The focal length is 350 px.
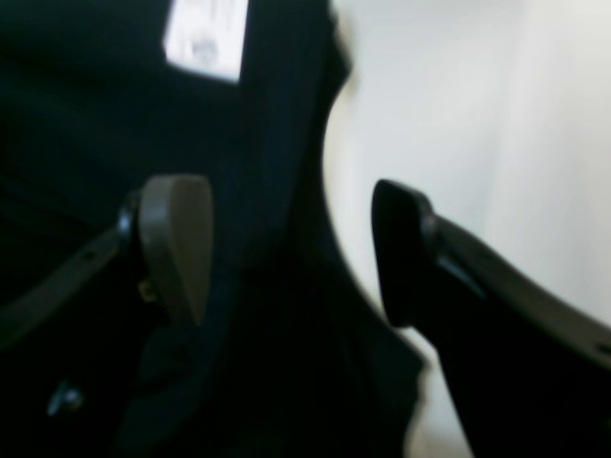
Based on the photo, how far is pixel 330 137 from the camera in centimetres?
17.3

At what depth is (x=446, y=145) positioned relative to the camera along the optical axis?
0.188 m

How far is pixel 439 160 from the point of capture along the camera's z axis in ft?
0.610

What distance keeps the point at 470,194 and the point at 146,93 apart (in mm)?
164

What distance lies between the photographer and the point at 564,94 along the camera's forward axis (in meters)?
0.211

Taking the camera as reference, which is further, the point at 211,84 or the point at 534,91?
the point at 534,91

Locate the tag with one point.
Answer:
[206,37]

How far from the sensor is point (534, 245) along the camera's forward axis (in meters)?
0.194

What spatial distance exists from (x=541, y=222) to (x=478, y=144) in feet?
0.184

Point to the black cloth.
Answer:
[10, 158]

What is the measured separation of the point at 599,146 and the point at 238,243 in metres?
0.221

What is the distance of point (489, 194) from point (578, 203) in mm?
58

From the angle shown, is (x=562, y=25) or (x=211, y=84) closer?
(x=211, y=84)

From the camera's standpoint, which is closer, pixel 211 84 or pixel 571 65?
pixel 211 84

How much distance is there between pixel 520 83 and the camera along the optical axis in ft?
0.672

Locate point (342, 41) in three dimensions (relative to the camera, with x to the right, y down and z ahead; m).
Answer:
(0.019, -0.097, 0.181)

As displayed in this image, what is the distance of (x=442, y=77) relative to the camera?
0.193m

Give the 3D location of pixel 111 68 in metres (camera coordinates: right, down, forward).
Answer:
(-0.079, -0.066, 0.139)

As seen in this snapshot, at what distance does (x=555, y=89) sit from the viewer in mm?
210
